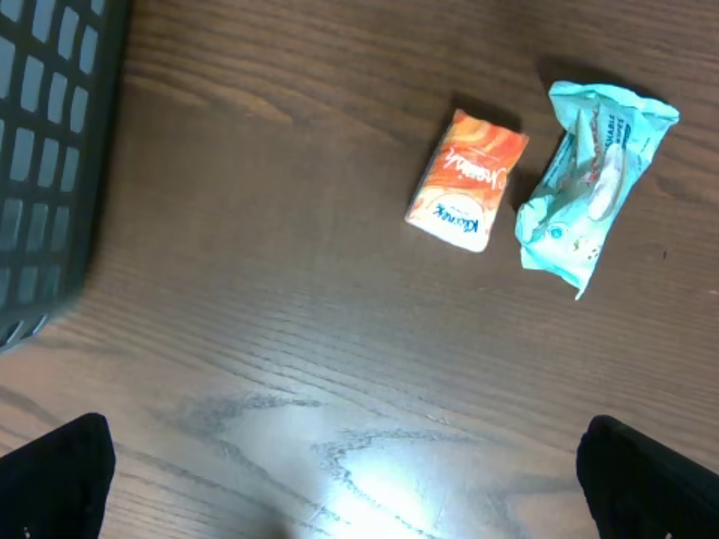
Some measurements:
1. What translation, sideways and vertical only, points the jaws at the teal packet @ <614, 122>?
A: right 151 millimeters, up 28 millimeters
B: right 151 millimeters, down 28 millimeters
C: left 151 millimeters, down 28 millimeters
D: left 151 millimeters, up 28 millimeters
A
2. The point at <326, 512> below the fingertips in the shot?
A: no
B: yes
B
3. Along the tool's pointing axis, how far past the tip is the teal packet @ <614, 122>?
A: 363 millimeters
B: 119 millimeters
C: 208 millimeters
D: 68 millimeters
C
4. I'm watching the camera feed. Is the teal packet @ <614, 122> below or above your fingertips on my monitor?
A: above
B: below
A
